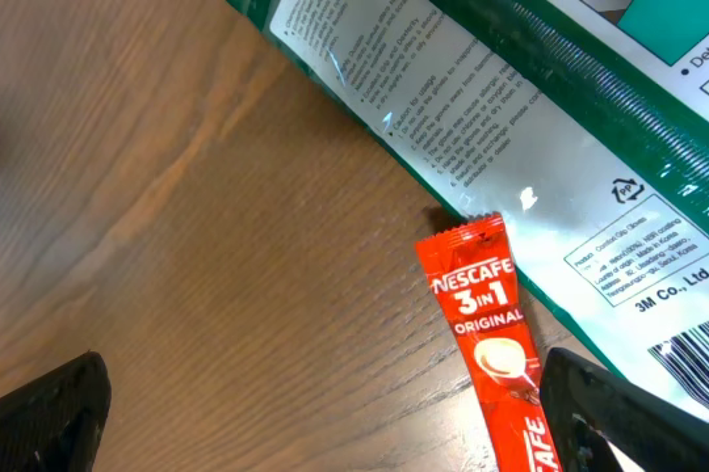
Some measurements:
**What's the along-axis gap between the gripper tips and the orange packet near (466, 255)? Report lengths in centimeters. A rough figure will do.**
7

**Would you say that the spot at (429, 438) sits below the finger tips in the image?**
yes

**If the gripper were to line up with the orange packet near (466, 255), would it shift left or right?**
right

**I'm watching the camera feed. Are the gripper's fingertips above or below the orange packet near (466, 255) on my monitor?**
below

